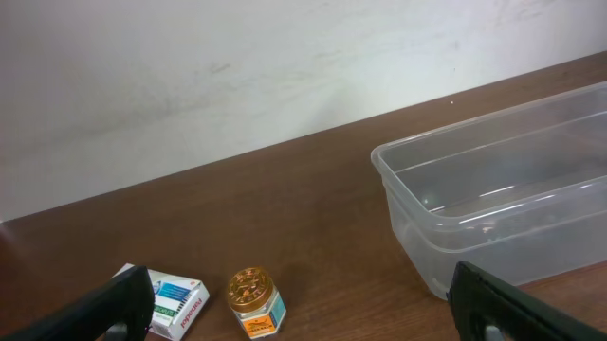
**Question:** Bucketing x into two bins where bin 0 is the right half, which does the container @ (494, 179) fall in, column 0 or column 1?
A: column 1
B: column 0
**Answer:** B

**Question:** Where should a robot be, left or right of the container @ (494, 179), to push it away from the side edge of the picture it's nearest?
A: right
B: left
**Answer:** A

